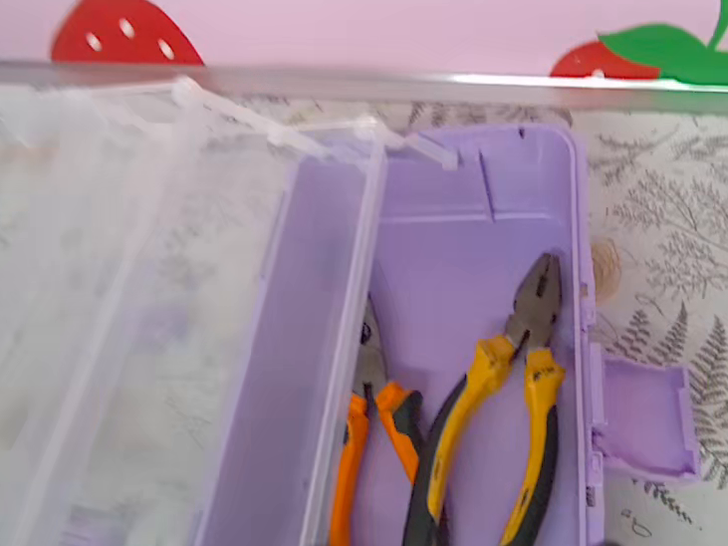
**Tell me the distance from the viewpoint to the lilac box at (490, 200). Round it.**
15in

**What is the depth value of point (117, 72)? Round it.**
23in

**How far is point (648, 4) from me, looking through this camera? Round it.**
15in

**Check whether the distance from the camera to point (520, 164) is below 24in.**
yes

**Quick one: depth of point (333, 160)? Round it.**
14in

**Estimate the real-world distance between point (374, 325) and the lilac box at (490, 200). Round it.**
4in

